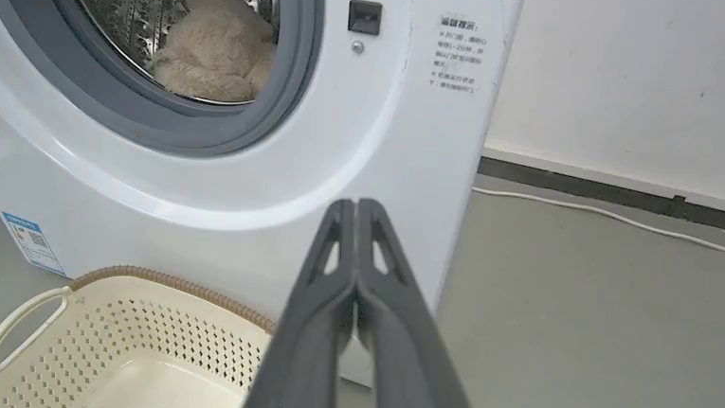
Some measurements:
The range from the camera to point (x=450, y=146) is 33.4 centimeters.
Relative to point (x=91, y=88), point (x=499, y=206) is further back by 45.4 centimeters.
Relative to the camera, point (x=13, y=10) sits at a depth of 40.8 centimeters.
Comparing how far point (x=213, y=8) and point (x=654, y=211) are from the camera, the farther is point (x=654, y=211).
